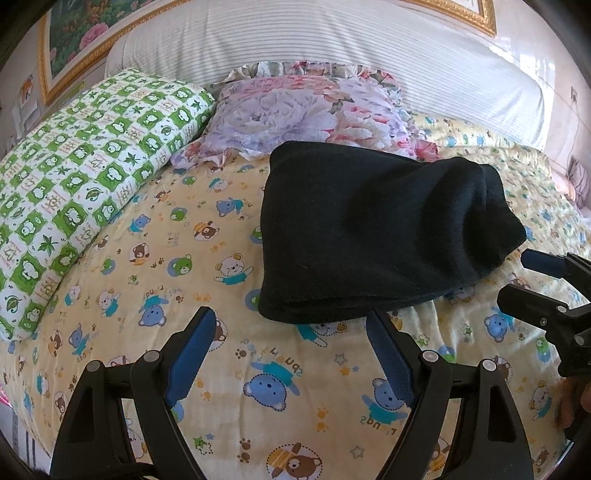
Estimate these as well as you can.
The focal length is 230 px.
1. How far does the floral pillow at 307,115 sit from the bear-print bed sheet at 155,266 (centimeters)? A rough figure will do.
31
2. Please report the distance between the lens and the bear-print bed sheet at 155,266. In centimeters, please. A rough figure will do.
20
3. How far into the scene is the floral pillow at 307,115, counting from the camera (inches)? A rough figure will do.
13
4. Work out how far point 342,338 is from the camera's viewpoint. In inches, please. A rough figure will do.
6
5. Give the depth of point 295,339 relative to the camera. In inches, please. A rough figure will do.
6
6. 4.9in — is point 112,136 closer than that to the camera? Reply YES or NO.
NO
